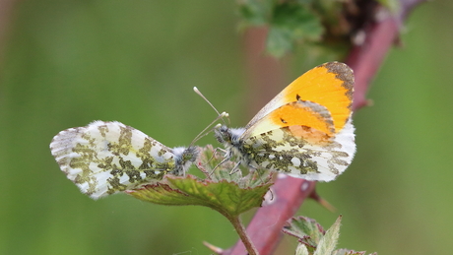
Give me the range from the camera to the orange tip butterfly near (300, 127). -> 12.7 cm
